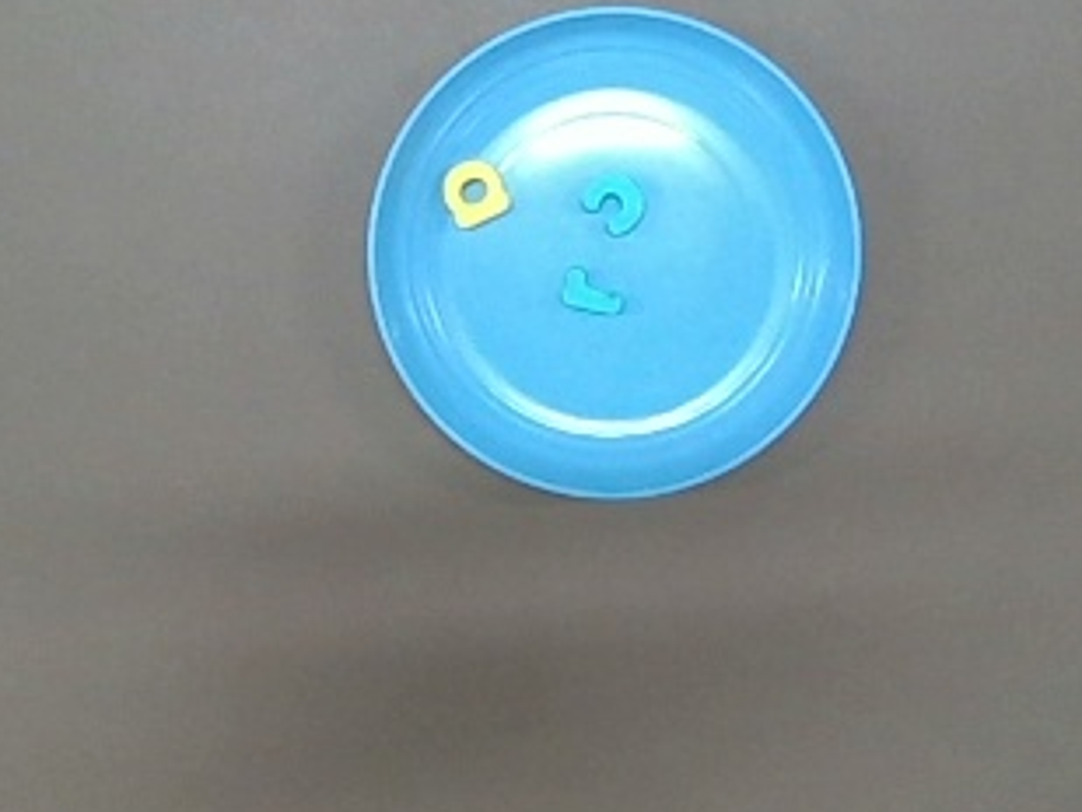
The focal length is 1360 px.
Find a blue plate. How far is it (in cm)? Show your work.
Pixel: (733, 358)
Edge pixels: (369, 253), (863, 253)
Size in the image = 863 - 369 = 494 px
True size ≈ 19.8 cm
Distance = focal length × true size / size in the image = 1360 × 19.8 / 494 = 54.5 cm
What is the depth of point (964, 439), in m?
0.576
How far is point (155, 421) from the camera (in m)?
0.581
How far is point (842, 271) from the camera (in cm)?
54.4
